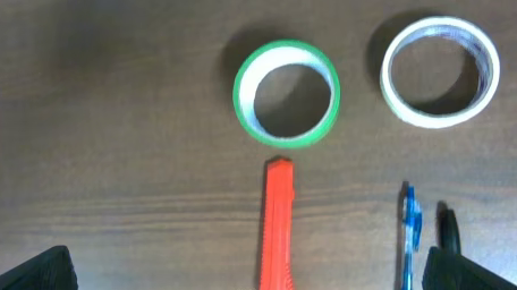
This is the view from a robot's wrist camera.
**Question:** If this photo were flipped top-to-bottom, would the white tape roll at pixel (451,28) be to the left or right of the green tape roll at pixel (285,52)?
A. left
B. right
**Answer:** B

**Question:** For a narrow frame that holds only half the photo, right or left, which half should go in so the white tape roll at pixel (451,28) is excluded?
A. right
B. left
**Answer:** B

